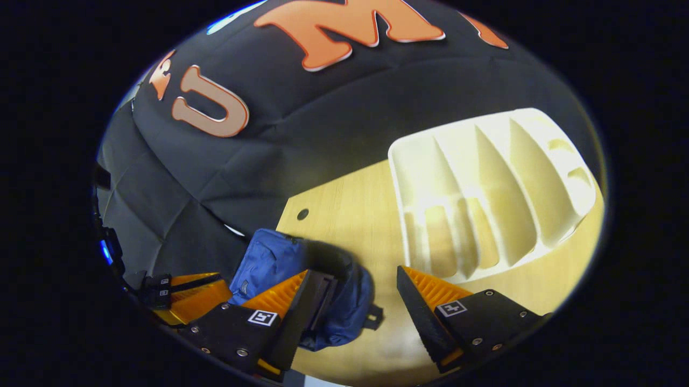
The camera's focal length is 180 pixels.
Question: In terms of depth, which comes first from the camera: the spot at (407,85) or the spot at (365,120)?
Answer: spot at (407,85)

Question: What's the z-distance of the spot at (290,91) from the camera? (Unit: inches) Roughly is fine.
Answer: 13

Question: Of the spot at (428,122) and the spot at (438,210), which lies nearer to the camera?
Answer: spot at (438,210)

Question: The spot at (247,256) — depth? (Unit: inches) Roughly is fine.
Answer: 16

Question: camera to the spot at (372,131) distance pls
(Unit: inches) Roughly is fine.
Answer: 18

